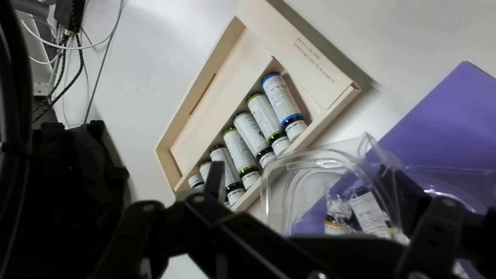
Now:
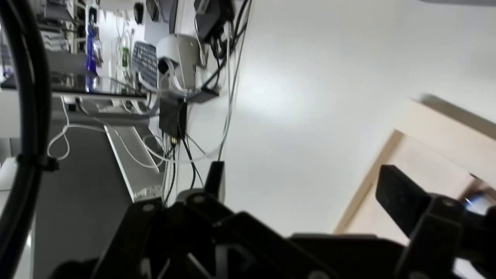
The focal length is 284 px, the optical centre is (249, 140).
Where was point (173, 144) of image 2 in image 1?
[66, 36]
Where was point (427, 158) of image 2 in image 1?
[256, 49]
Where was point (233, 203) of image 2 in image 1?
[110, 99]
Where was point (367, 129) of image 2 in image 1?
[224, 23]
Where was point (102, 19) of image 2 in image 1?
out of view
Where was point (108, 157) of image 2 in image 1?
out of view
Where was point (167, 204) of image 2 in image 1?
[52, 102]
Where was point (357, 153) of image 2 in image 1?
[212, 46]
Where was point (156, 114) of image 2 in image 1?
[55, 0]
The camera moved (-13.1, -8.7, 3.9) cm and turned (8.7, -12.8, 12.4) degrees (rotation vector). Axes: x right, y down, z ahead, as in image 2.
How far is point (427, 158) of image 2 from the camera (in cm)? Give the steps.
Match in image 1: (256, 49)
Lens distortion: small
Without the rotation = (256, 49) rotated by (-8.7, 12.8, -12.4) degrees = (304, 87)
Parallax in x = 304 - 427 = -123 px
Pixels from centre = 304 - 249 = 55 px
Depth = (focal length · move right - pixels from centre · move ahead) / parallax = (284 · (-13.1) - 55 · 3.9) / (-123) = (-3720.4 - 214.5) / (-123) = -3934.9 / (-123) = 32.0 cm
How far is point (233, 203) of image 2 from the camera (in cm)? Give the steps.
Match in image 1: (110, 99)
Lens distortion: small
Without the rotation = (110, 99) rotated by (-8.7, 12.8, -12.4) degrees = (181, 165)
Parallax in x = 181 - 233 = -52 px
Pixels from centre = 181 - 249 = -68 px
Depth = (focal length · move right - pixels from centre · move ahead) / parallax = (284 · (-13.1) - (-68) · 3.9) / (-52) = (-3720.4 - (-265.2)) / (-52) = -3455.2 / (-52) = 66.4 cm
